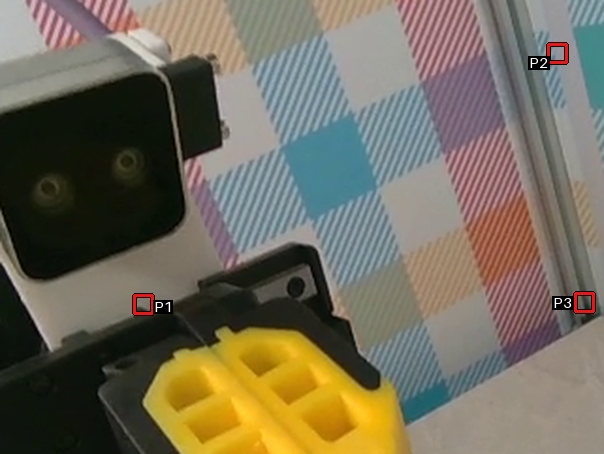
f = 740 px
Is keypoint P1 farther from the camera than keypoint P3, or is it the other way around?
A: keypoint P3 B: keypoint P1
A: keypoint P3
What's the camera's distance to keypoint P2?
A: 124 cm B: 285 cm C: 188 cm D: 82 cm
D: 82 cm
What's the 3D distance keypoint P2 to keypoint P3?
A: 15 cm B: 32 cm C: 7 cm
B: 32 cm
